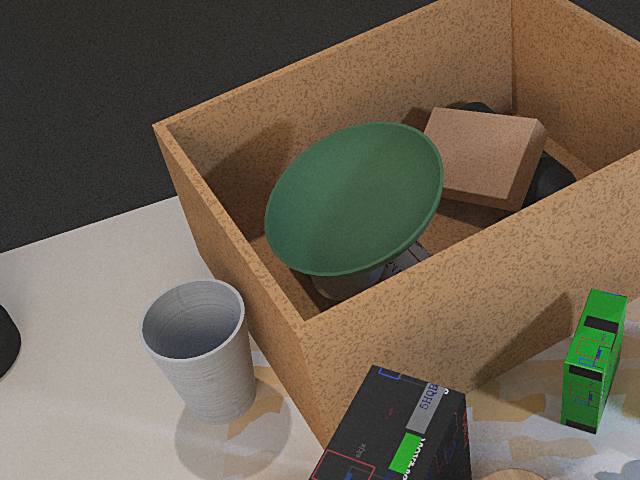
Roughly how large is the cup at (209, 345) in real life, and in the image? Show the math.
Physical span ≈ 12.4 cm
Edges: (168, 288), (252, 403)
Span in pixels = √((252 − 168)² + (403 − 288)²) = 142 px
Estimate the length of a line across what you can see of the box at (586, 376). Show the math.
Physical span ≈ 11.1 cm
Edges: (571, 426), (613, 293)
Span in pixels = √((613 − 571)² + (426 − 293)²) = 139 px
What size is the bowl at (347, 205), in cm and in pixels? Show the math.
Physical span ≈ 15.5 cm
Edges: (275, 253), (435, 147)
Span in pixels = √((435 − 275)² + (253 − 147)²) = 192 px
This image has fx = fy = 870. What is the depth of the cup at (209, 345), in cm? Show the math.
Distance from the camera = focal length × physical span ÷ span in pixels = 870 × 12.4 ÷ 142 = 76.0 cm
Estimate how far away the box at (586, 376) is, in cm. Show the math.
Distance from the camera = focal length × physical span ÷ span in pixels = 870 × 11.1 ÷ 139 = 69.5 cm
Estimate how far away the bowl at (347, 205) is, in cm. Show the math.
Distance from the camera = focal length × physical span ÷ span in pixels = 870 × 15.5 ÷ 192 = 70.2 cm
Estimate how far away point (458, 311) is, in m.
0.663
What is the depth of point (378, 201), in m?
0.739
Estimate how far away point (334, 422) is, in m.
0.671
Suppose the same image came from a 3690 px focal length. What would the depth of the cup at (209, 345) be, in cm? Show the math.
Distance from the camera = focal length × physical span ÷ span in pixels = 3690 × 12.4 ÷ 142 = 322.2 cm
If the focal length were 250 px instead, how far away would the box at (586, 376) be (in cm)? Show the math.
Distance from the camera = focal length × physical span ÷ span in pixels = 250 × 11.1 ÷ 139 = 20.0 cm
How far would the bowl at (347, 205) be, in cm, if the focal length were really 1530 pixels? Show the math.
Distance from the camera = focal length × physical span ÷ span in pixels = 1530 × 15.5 ÷ 192 = 123.5 cm
